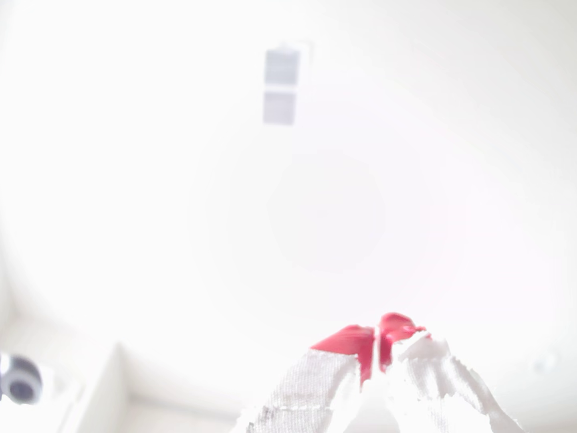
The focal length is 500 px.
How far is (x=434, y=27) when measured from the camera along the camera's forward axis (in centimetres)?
69.1

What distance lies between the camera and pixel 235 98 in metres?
0.773

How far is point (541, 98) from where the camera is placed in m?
0.697

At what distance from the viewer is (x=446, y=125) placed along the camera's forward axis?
0.739 m

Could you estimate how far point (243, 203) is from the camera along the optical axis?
0.832 meters

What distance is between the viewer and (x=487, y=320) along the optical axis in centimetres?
85.0

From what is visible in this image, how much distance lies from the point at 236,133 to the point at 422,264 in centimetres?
38.5

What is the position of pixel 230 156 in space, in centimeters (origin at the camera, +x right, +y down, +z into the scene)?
(-9.6, -9.8, 80.8)

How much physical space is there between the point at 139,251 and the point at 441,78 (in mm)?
619

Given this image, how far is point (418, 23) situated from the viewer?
0.692 metres

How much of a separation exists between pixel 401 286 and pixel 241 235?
0.294 metres

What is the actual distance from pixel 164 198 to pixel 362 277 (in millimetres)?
377

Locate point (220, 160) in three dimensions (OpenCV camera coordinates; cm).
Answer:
(-11.3, -9.4, 81.3)

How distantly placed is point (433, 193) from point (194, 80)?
434mm

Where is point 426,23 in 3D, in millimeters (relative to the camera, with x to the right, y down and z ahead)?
(206, -302, 691)

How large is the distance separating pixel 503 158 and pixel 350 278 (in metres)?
0.336

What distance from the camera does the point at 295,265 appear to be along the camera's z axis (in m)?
0.861

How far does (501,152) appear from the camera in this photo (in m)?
0.739
